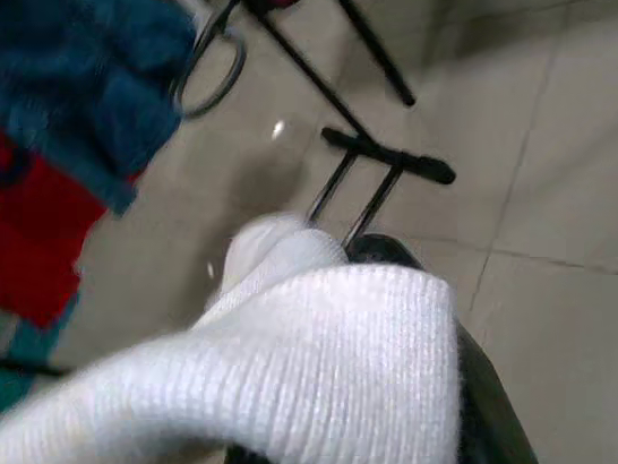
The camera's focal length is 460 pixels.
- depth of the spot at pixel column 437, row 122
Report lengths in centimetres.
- approximately 88.7 cm
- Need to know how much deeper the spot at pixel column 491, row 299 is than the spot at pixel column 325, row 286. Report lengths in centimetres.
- approximately 64.3 cm
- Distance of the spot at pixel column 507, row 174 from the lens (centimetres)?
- approximately 76.8 cm
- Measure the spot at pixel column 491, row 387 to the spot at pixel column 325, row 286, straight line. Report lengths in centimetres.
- approximately 2.7 cm
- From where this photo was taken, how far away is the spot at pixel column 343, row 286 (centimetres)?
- approximately 6.0 cm
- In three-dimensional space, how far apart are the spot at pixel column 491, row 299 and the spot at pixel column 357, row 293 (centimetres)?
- approximately 70.7 cm
